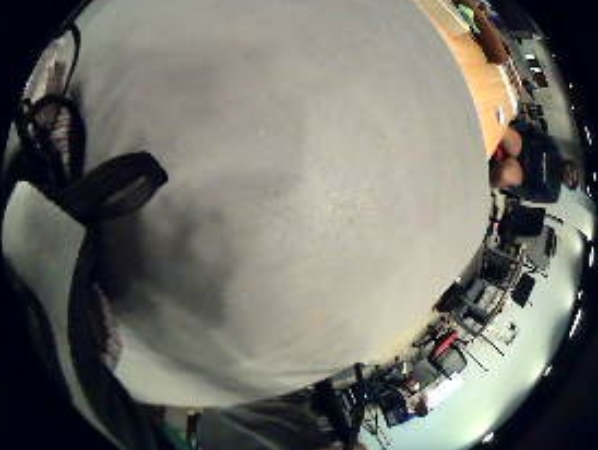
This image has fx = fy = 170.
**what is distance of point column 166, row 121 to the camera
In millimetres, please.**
64mm.

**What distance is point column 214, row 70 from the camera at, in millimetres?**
64mm.

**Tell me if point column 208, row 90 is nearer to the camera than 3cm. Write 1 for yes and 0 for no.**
0

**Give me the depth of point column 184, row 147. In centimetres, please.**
7.4cm.

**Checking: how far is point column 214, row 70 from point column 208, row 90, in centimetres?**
1.3cm.

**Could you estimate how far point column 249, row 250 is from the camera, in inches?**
4.3in.

